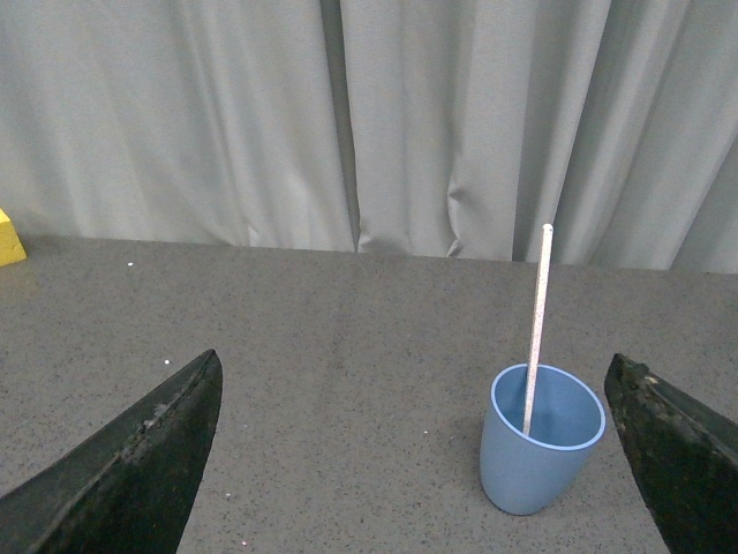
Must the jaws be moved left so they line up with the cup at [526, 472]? no
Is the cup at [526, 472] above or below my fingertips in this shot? below
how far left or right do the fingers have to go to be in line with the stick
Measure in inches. 4.3 inches to the right
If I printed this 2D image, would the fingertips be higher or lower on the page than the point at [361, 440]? higher
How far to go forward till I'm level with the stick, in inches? about 7.8 inches
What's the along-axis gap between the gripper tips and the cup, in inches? about 5.2 inches
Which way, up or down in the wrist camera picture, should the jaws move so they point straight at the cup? down
